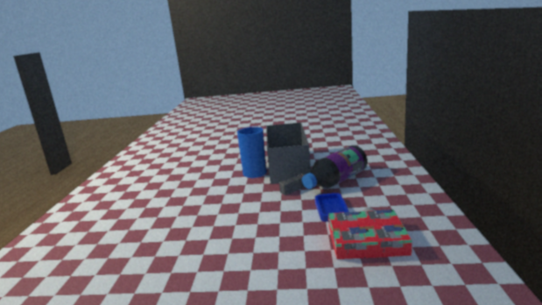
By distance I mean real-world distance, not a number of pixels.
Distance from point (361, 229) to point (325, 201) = 15 centimeters
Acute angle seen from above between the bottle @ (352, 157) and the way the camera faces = 52°
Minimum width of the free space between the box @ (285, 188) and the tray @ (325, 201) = 6 centimeters
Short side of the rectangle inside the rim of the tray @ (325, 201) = 4 centimeters
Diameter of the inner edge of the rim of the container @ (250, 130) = 6 centimeters
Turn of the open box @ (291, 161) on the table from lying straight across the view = 89°
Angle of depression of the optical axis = 21°
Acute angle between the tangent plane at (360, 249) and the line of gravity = 0°
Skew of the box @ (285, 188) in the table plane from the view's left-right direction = 33°
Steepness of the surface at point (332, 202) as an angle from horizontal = 1°
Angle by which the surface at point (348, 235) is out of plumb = 90°
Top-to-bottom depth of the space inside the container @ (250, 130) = 11 centimeters
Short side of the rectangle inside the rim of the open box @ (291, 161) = 9 centimeters
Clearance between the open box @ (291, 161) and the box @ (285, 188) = 1 centimeter
